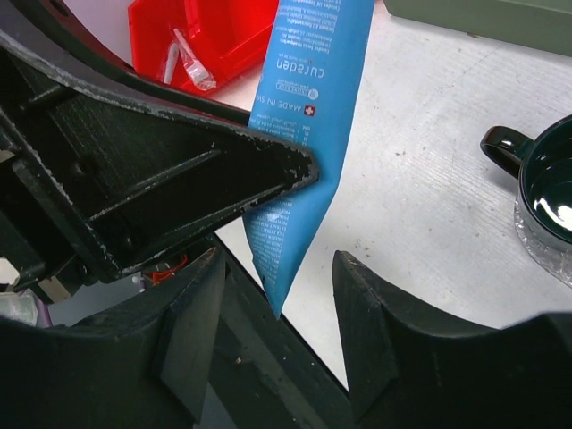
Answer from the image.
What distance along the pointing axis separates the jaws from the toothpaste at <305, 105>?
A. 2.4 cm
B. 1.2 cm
A
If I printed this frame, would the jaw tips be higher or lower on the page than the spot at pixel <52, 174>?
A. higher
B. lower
B
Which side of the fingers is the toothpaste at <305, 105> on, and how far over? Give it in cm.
Right by 1.0 cm
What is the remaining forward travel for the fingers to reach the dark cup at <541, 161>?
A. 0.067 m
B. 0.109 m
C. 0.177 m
B
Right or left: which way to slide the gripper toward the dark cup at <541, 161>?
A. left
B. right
B
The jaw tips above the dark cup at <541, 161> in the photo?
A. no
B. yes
A
